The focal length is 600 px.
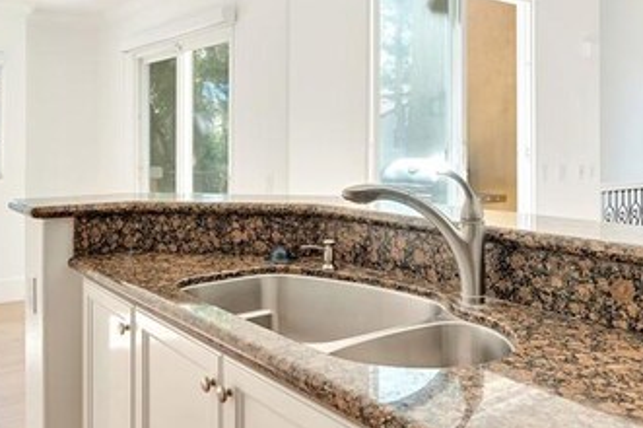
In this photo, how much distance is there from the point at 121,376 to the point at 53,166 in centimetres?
411

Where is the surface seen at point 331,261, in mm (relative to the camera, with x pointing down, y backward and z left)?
(136, -1826, -21)

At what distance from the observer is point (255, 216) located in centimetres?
203

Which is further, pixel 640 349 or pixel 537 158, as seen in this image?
pixel 537 158

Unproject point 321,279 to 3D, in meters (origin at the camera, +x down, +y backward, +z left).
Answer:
(0.18, -1.74, 0.01)

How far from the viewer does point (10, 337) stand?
397cm

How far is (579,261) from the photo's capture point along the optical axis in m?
1.29

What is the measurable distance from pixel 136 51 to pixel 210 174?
4.56 ft

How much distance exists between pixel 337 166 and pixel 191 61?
1.58 metres

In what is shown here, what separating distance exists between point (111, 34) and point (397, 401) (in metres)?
5.16

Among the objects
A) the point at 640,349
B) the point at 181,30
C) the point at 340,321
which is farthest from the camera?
the point at 181,30

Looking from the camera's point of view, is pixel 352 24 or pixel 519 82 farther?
pixel 519 82

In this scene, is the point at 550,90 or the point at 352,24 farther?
the point at 550,90

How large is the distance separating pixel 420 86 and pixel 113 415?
10.5ft

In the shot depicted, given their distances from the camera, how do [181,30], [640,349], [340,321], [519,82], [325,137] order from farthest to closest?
[519,82]
[181,30]
[325,137]
[340,321]
[640,349]

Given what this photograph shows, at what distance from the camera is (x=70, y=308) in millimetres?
1839

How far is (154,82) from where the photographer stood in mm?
4896

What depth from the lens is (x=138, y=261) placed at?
5.86ft

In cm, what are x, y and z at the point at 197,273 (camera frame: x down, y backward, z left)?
(16, -167, 35)

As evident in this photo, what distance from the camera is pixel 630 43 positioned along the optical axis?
19.9ft

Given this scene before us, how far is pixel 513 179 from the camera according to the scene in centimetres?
509

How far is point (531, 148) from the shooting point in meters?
5.07

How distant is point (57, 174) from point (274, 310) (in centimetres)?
411
